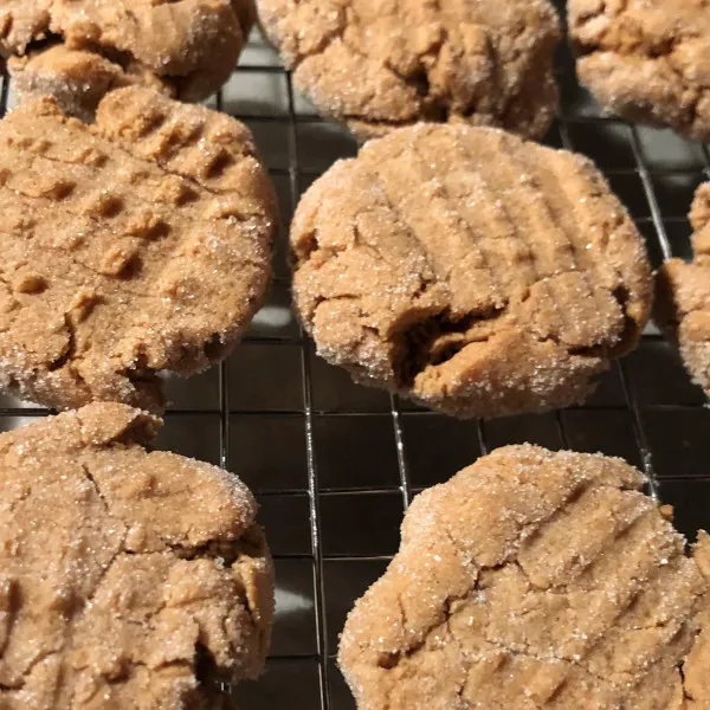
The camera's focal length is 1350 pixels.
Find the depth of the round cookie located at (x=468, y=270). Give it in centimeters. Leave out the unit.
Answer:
25.7
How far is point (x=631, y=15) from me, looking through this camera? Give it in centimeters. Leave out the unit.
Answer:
29.4
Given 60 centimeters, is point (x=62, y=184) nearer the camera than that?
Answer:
yes
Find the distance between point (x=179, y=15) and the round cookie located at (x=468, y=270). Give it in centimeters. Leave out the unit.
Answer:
8.2
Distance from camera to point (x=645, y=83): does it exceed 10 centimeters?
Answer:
yes
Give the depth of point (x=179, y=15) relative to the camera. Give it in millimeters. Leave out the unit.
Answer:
280
